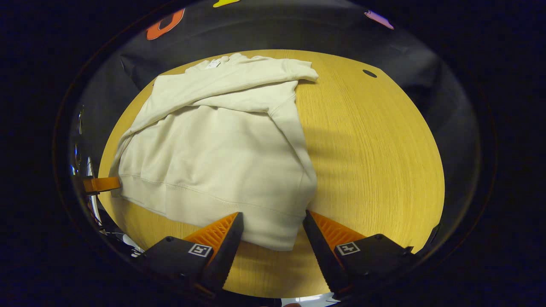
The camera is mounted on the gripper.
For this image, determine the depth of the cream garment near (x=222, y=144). roughly 167 mm
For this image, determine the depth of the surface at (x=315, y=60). roughly 314 mm
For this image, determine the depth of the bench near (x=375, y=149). roughly 166 mm
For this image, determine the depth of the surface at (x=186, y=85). roughly 240 mm
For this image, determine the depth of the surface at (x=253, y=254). roughly 114 mm
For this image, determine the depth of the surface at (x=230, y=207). roughly 135 mm
